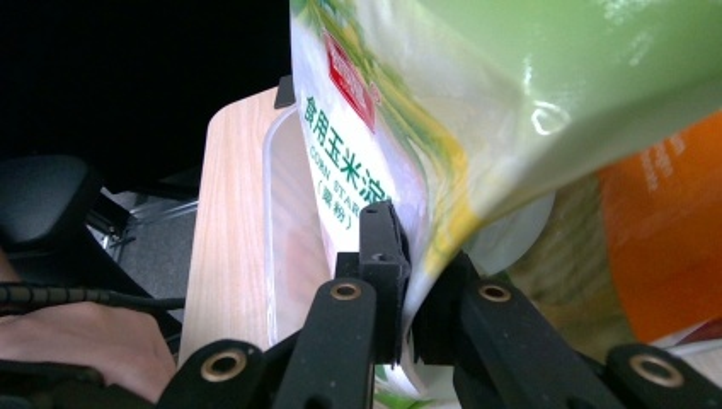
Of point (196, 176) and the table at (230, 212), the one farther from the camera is point (196, 176).
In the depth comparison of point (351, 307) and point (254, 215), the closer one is point (351, 307).
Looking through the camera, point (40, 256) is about 0.286 meters away.
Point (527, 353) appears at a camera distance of 0.054 meters.
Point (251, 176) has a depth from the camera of 0.311 meters.
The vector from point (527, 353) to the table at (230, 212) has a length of 0.273 meters.
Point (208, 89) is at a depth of 0.919 meters.
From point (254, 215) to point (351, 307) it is 0.234 meters.
